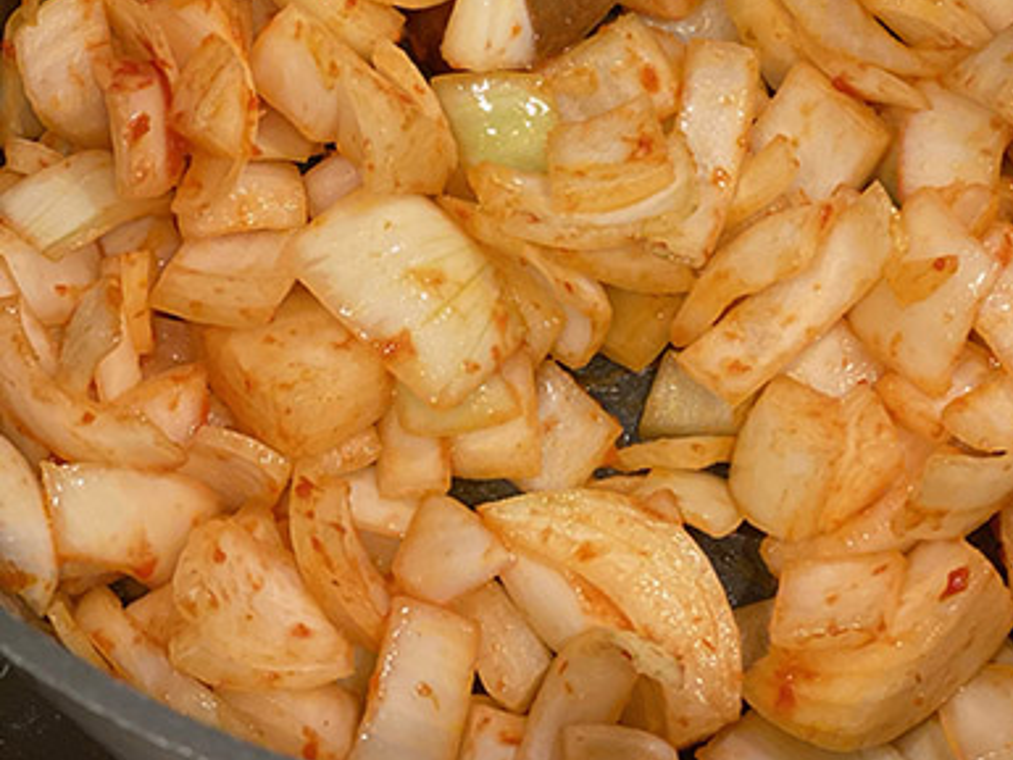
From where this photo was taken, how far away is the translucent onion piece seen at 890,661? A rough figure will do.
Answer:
~399 millimetres
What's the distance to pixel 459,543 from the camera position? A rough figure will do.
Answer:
~412 millimetres
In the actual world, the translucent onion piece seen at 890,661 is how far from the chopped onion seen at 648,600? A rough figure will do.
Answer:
~33 millimetres
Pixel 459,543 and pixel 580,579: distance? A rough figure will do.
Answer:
~17 millimetres
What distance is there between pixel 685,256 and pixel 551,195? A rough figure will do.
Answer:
~21 millimetres
